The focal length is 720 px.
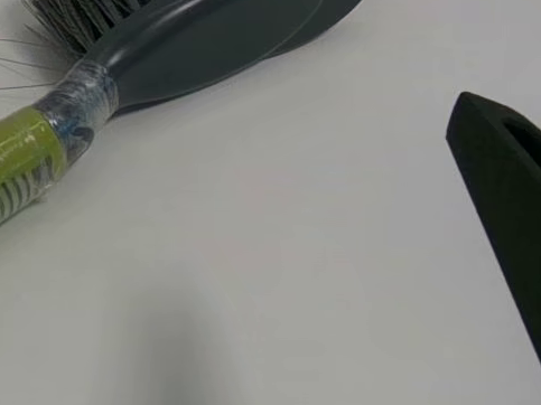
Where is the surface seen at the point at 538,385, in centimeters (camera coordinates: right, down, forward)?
(6.9, 4.8, 21.2)

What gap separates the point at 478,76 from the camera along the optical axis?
0.989 ft

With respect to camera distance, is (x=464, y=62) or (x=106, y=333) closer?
(x=106, y=333)

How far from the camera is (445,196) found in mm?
254

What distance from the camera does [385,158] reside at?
262 millimetres

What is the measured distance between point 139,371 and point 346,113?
129mm

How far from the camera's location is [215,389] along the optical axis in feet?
0.633

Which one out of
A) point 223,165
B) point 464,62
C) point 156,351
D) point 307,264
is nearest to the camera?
point 156,351

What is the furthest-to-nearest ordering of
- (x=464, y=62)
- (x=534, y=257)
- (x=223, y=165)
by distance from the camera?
1. (x=464, y=62)
2. (x=223, y=165)
3. (x=534, y=257)

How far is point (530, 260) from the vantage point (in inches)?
4.19

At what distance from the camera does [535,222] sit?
10.5 centimetres

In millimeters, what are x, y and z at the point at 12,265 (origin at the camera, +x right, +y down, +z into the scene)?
(-76, 19, 207)

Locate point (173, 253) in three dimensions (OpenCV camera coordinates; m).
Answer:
(-0.030, 0.015, 0.220)

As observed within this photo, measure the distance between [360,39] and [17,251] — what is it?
170 millimetres

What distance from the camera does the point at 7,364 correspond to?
186 millimetres

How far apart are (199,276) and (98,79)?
0.231ft

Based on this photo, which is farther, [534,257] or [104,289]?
[104,289]

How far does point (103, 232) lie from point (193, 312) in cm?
3.9

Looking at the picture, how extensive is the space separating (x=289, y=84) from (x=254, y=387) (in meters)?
0.127

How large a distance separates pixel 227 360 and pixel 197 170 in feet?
0.233

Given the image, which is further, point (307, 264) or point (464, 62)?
point (464, 62)

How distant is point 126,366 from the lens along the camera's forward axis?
0.633 ft

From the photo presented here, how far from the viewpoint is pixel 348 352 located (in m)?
0.207
